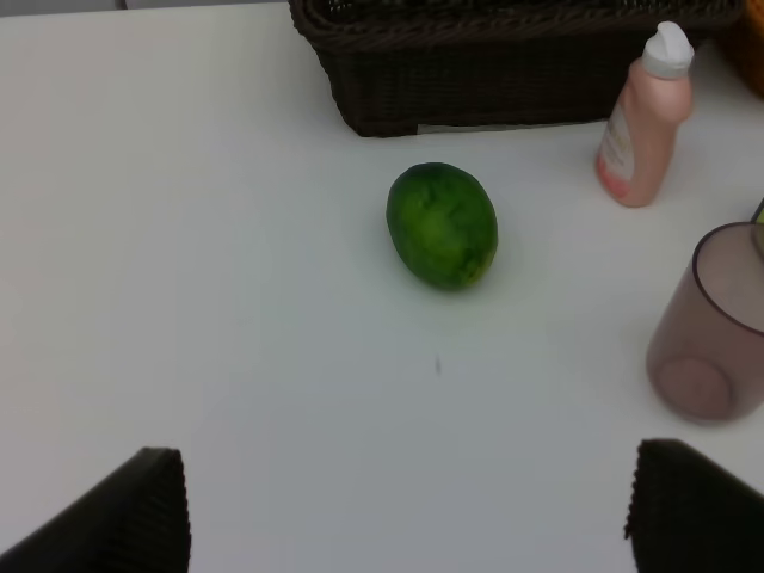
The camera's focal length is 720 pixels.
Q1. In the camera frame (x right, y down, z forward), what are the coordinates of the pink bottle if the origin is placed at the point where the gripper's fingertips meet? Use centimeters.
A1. (15.2, -13.9, 30.4)

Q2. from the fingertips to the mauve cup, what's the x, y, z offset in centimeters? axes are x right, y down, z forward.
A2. (14.8, -0.3, 22.4)

